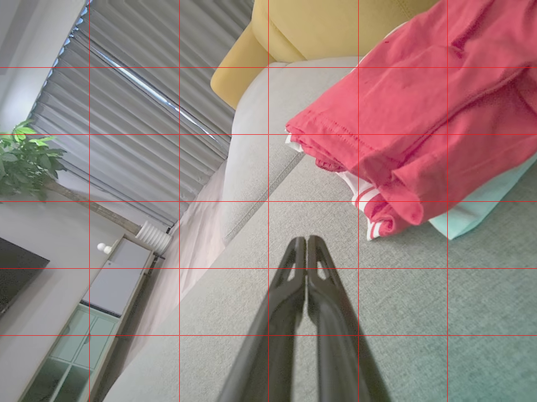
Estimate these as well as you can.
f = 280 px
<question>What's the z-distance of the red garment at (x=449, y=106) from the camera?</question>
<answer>~126 mm</answer>
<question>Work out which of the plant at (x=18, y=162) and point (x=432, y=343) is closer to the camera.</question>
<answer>point (x=432, y=343)</answer>
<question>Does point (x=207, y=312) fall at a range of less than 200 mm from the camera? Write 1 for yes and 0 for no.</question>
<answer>0</answer>
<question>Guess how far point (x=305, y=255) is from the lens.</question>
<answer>~90 mm</answer>
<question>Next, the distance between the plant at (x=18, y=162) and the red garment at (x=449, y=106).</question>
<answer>~3728 mm</answer>
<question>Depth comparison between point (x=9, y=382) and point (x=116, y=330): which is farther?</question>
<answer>point (x=116, y=330)</answer>
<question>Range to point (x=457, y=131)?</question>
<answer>~121 mm</answer>
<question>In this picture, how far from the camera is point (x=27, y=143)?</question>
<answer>~3014 mm</answer>
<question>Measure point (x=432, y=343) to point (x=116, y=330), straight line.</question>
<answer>~2608 mm</answer>
